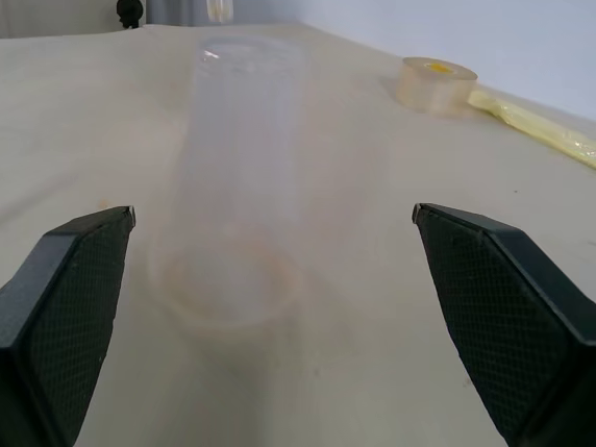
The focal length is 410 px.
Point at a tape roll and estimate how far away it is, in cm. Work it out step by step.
Pixel: (432, 87)
Edge pixels: (400, 77), (468, 96)
Apparent size = sqrt((468 - 400)**2 + (96 - 77)**2) = 71 px
Physical size ~ 8.5 cm
Distance = focal length * physical size / apparent size = 410 * 8.5 / 71 = 49.1 cm
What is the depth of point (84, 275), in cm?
7.2
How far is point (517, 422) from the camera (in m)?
0.066
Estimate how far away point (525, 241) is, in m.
0.073
